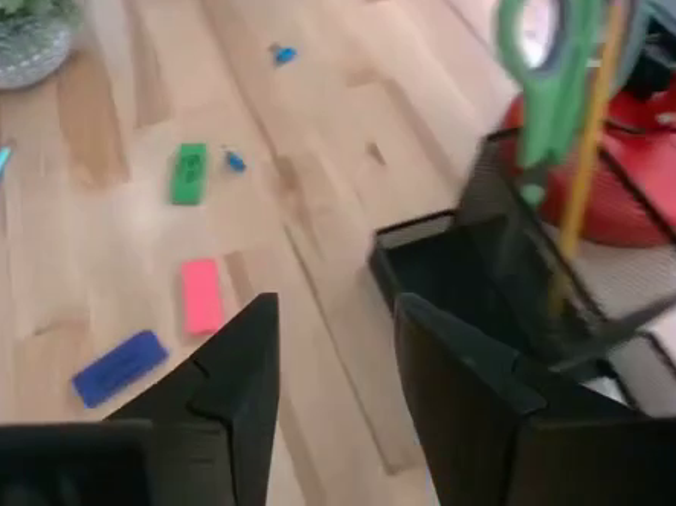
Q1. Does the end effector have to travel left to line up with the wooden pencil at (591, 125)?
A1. Nope.

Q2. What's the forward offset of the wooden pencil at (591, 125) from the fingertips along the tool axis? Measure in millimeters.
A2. ~140 millimeters.

